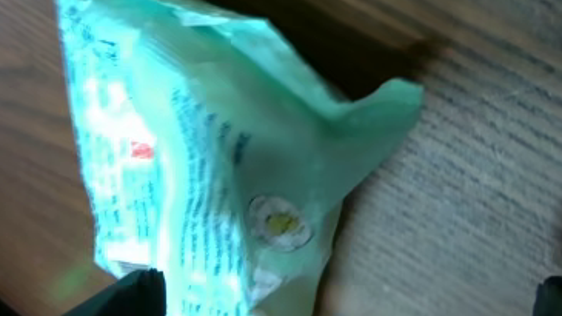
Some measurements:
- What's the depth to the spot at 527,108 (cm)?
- 8.5 centimetres
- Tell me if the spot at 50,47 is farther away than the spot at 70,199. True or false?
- False
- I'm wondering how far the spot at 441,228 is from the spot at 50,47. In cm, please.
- 12.8 centimetres
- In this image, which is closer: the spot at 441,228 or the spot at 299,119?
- The spot at 299,119
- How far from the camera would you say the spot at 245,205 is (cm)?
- 9.3 centimetres
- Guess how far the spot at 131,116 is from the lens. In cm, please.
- 10.7 centimetres
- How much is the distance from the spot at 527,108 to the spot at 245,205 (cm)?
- 5.4 centimetres
